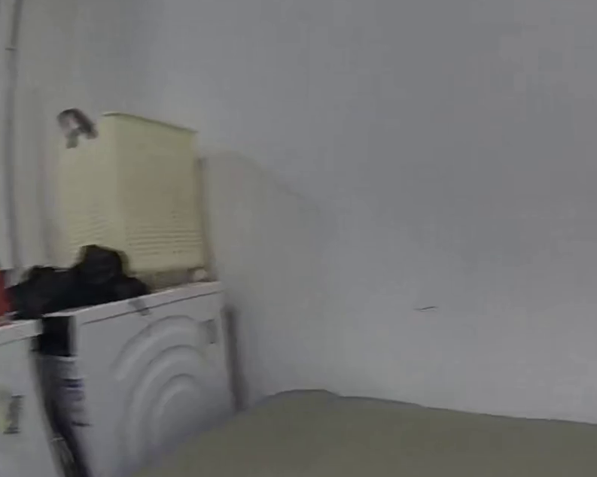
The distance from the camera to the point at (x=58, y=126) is 113.0 cm.
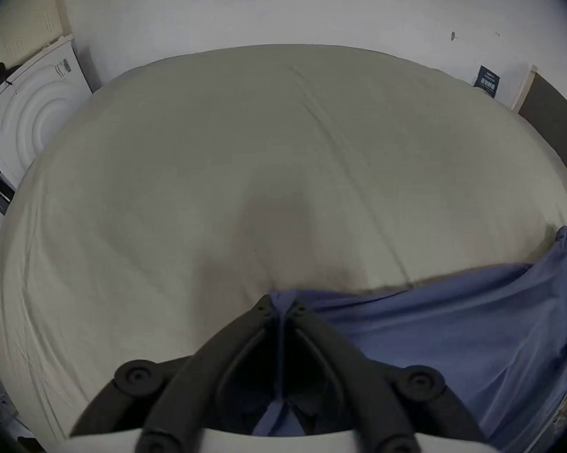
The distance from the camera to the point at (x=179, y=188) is 16.1 cm.
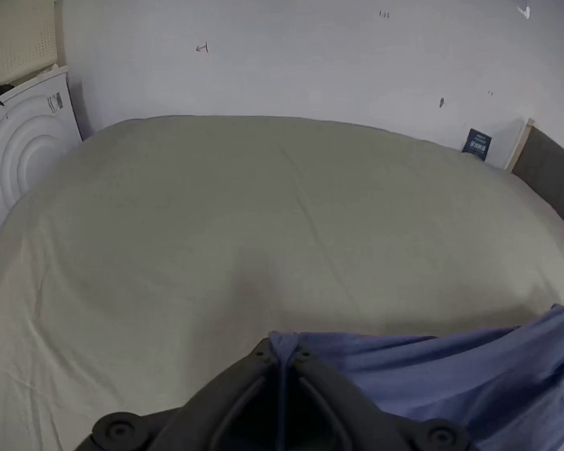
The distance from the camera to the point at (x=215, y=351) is 19.4 cm.
